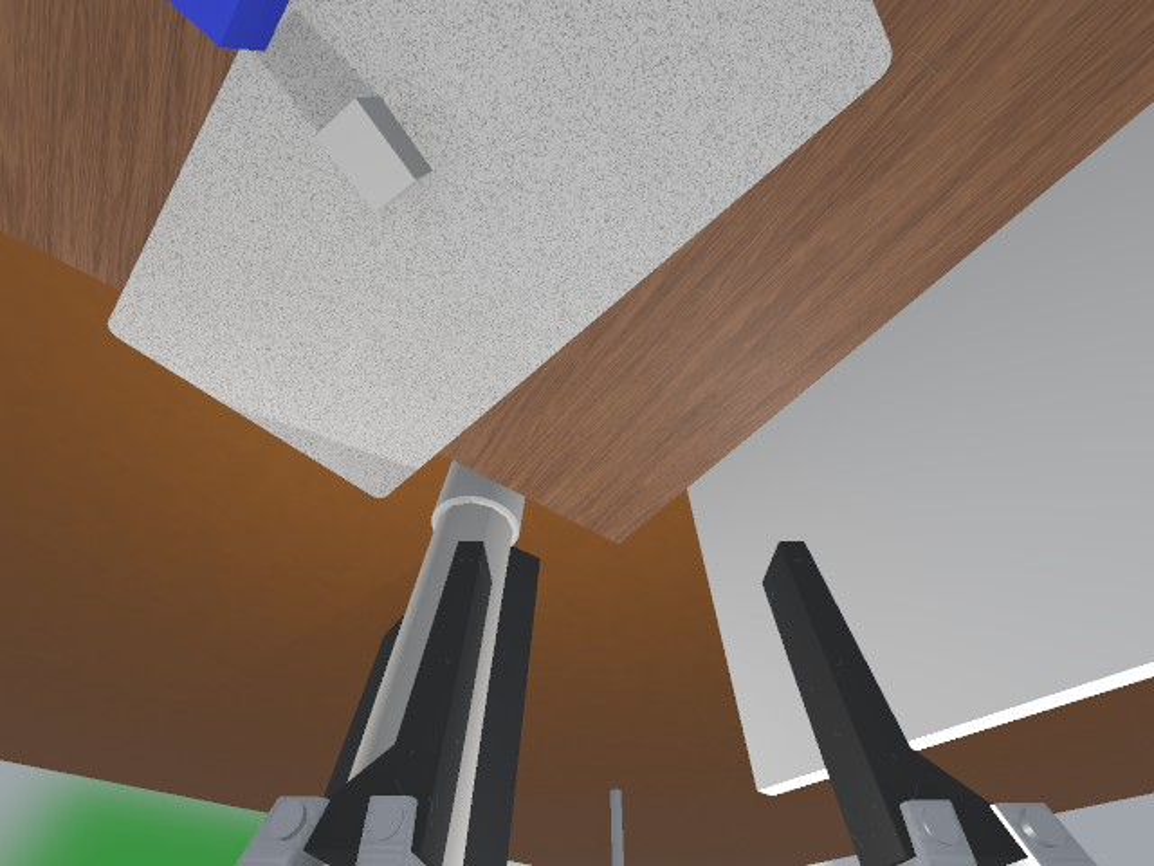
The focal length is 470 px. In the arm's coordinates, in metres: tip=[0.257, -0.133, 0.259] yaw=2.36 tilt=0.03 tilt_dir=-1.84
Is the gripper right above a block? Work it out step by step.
Block: pixel (374, 152)
Spot straight below the gripper: (605, 256)
Gap right in the image ≈ -0.133 m
Gap up in the image ≈ 0.067 m
Image right, in the arm's axes = (cos(yaw), sin(yaw)) = (cos(2.36), sin(2.36)) = (-0.710, 0.704)
Image up, in the arm's axes = (-sin(yaw), cos(yaw)) = (-0.704, -0.710)
Move = gap right · image right + gap up · image up = -0.133 · (-0.710, 0.704) + 0.067 · (-0.704, -0.710) = (0.047, -0.141) m
Target = tip + move = (0.257, -0.133) + (0.047, -0.141) = (0.304, -0.274) m
Length of the move = √(0.047² + (-0.141)²) = 0.149 m
Lined up (within 0.02 m)? 0.149 ≥ 0.02, so no
